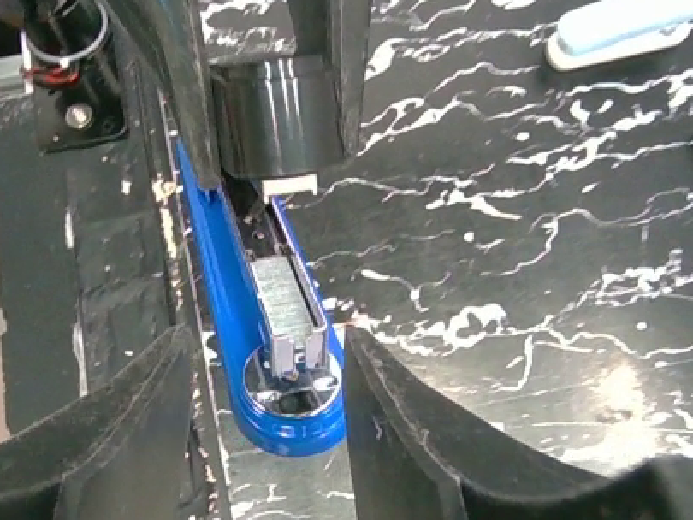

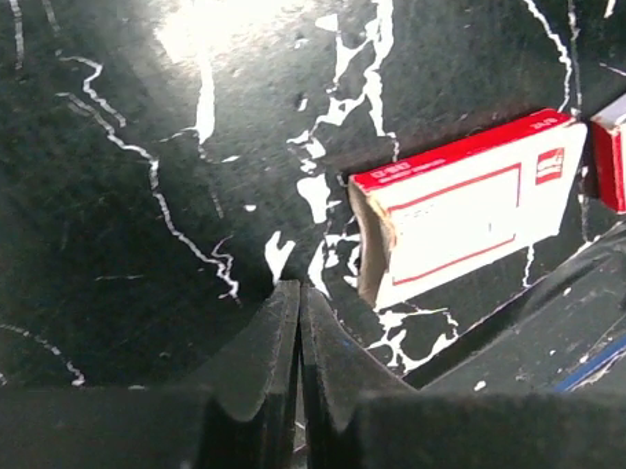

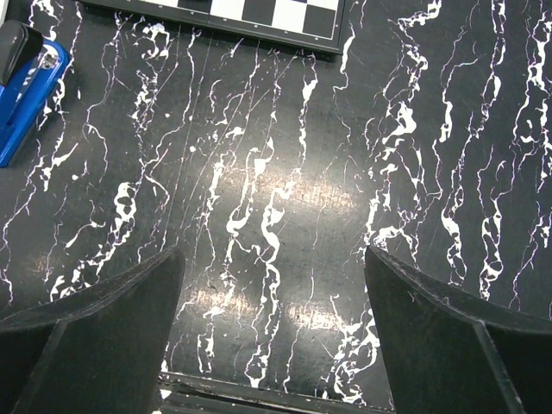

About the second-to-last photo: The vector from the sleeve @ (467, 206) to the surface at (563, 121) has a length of 37 millimetres.
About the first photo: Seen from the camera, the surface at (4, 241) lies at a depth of 465 millimetres.
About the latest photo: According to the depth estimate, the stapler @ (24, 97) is 365 millimetres from the camera.
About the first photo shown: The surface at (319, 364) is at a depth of 183 millimetres.
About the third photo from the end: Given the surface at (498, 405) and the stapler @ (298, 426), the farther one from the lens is the surface at (498, 405).
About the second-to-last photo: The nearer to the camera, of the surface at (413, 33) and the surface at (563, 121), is the surface at (413, 33).
